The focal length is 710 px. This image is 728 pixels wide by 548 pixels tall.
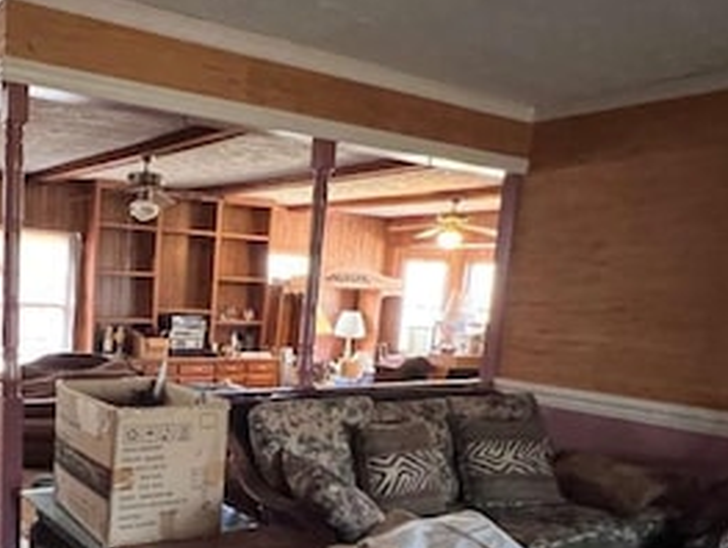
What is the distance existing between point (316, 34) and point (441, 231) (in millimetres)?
3619

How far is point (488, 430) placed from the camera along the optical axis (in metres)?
3.43

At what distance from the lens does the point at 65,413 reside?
2.28 m

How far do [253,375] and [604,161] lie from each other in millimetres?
3757

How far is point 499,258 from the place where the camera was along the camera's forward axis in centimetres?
448

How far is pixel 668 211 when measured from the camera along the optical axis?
3.94 meters

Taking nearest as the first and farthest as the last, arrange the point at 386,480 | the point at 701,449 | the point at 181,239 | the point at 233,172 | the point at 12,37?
the point at 12,37, the point at 386,480, the point at 701,449, the point at 233,172, the point at 181,239

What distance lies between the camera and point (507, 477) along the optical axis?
129 inches

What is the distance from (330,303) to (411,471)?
5478mm

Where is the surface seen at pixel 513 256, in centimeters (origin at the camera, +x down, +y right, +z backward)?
(-5, 76, -446)

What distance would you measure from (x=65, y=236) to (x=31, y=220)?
13.9 inches

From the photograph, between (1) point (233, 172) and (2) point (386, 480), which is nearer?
(2) point (386, 480)

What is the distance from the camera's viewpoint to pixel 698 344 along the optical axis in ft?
12.3

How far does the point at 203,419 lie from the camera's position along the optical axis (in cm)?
219

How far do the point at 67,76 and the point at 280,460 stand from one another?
65.2 inches

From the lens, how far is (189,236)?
7307mm

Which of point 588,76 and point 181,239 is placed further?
point 181,239

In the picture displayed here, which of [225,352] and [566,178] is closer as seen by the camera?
[566,178]

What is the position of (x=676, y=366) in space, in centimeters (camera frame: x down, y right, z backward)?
(48, 136, -380)

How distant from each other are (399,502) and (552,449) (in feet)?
3.76

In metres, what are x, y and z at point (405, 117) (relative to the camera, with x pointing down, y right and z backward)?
(-0.73, 0.14, -3.91)

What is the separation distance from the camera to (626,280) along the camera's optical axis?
13.2 ft

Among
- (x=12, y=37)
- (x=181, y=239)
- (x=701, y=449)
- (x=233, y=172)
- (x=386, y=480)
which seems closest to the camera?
(x=12, y=37)
